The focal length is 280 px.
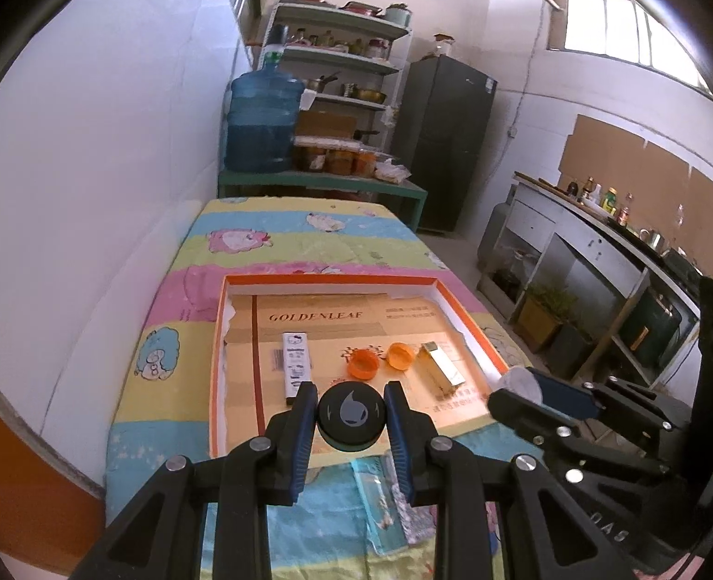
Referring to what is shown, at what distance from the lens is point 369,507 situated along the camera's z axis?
0.157 metres

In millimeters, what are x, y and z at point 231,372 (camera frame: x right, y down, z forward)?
(-118, 76, 240)

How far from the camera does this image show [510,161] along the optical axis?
1848mm

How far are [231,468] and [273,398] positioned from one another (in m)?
0.181

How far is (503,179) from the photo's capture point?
194.4 cm

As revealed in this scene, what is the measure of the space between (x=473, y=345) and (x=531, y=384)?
7.90 inches

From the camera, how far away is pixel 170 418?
0.607 ft

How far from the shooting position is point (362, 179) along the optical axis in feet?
3.420

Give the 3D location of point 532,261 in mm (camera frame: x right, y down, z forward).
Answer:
(973, -178, 1346)

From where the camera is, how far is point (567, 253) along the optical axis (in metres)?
1.198

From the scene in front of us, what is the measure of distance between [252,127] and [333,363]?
922mm

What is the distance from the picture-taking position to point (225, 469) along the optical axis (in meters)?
0.058

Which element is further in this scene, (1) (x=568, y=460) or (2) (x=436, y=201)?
(2) (x=436, y=201)

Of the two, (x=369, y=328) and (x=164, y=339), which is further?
(x=369, y=328)

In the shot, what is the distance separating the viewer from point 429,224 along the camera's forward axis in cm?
227.4

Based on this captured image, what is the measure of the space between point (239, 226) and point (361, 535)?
1.764ft

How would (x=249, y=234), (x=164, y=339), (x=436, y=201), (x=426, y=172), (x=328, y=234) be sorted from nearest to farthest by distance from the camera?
(x=164, y=339)
(x=249, y=234)
(x=328, y=234)
(x=426, y=172)
(x=436, y=201)

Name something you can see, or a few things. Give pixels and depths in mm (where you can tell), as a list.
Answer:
- orange-rimmed cardboard tray (219, 345): 245 mm
- blue water jug (262, 125)
- black cap (352, 417): 102 mm
- white box (294, 362): 253 mm
- dark fridge (441, 141): 1856 mm
- counter (609, 252)
